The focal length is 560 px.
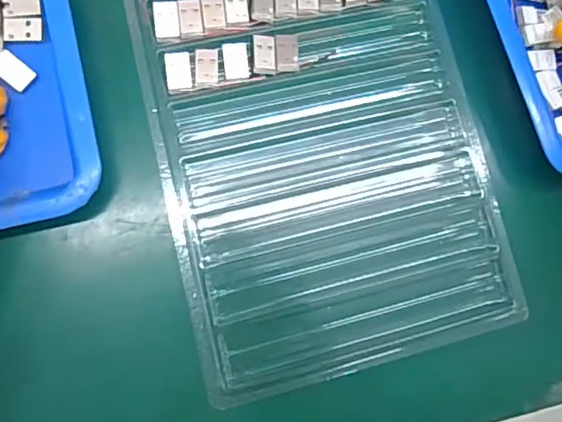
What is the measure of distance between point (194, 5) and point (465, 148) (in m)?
0.16

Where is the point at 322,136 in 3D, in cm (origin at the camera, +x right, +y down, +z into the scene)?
(2.2, -4.0, 29.3)

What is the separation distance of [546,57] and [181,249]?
22.4cm

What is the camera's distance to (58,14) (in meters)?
0.26

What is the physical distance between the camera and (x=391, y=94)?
0.963 ft

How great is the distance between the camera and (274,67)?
0.28 metres

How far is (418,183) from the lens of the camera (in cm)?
29.4

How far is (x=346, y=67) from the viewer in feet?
0.95

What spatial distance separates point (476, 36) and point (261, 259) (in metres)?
0.17

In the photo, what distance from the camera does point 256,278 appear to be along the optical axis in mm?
281

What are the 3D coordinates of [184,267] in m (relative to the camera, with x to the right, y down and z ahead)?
(-0.047, 0.027, 0.279)

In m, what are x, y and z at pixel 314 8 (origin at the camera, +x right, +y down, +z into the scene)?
(0.018, -0.108, 0.289)

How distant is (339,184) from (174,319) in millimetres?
106

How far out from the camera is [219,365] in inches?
10.75

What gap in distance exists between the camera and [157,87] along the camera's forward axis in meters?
0.28

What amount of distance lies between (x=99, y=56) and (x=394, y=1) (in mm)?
160

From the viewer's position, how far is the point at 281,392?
279 mm

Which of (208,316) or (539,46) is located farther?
(539,46)

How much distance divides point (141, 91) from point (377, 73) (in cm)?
12.4
